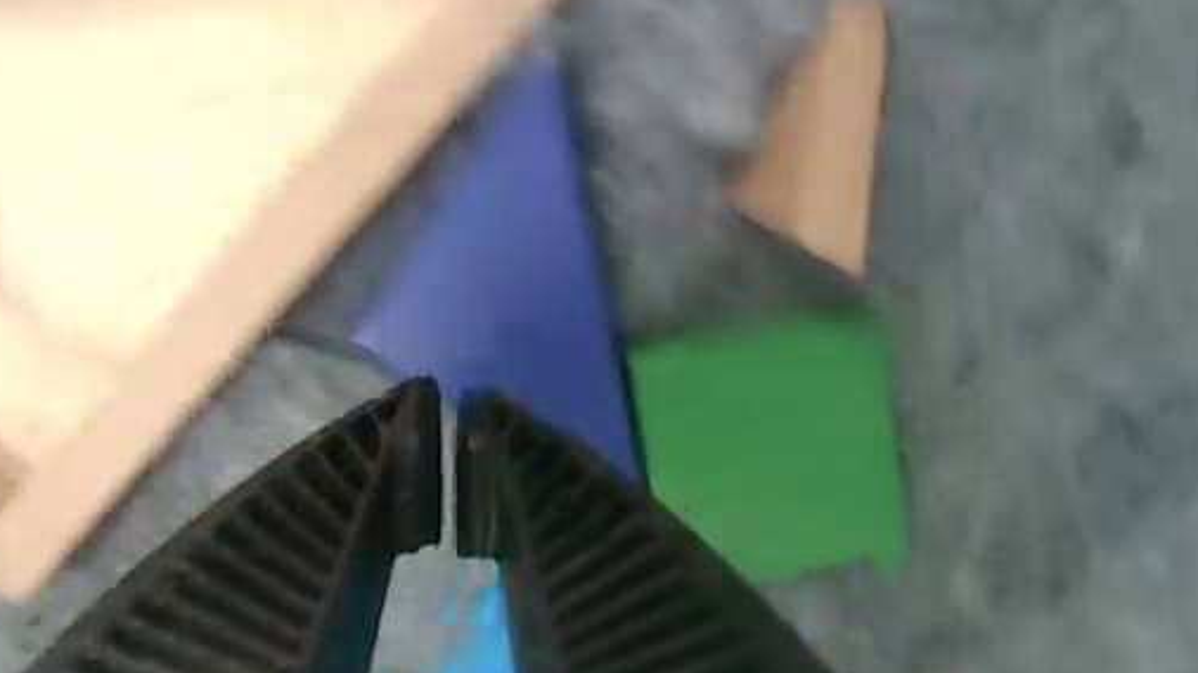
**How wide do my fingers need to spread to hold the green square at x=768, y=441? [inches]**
Close to 1.4 in.

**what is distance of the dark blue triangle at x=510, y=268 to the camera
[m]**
It's 0.145 m away.

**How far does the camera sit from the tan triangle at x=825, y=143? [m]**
It's roughly 0.142 m from the lens.

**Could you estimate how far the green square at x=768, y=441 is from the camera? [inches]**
Depth: 5.9 in.

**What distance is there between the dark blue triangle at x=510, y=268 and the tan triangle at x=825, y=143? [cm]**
Just about 4.5 cm.

